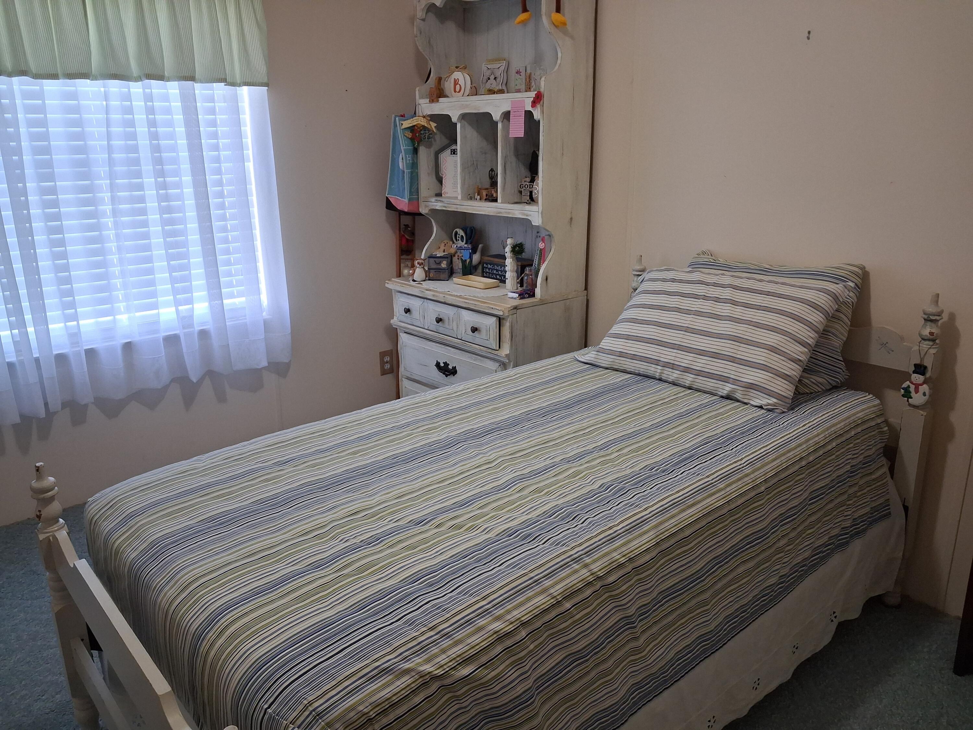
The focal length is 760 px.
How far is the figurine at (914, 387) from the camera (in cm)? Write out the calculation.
Edges: (915, 363), (916, 406)
Real size ≈ 11.9 cm
Size in the image = sqrt((916 - 915)^2 + (406 - 363)^2) = 43 px
Distance = focal length * real size / size in the image = 760 * 11.9 / 43 = 210.3 cm
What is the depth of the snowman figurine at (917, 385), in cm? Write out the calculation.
Edges: (916, 363), (916, 407)
Real size ≈ 12.0 cm
Size in the image = 407 - 363 = 44 px
Distance = focal length * real size / size in the image = 760 * 12.0 / 44 = 207.3 cm
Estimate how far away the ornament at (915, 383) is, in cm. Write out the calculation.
Edges: (915, 363), (915, 406)
Real size ≈ 11.9 cm
Size in the image = 406 - 363 = 43 px
Distance = focal length * real size / size in the image = 760 * 11.9 / 43 = 210.3 cm
